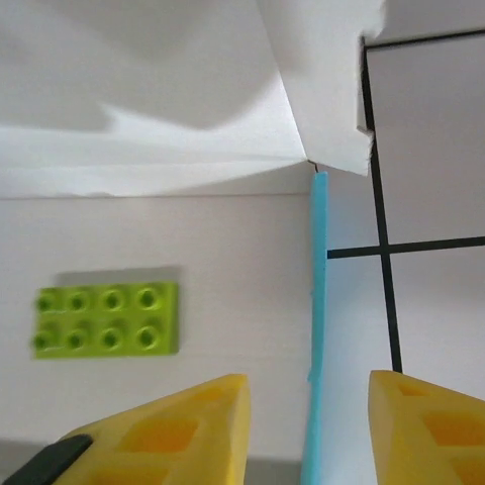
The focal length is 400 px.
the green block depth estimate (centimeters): 17.4
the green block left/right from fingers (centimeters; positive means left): 8.4
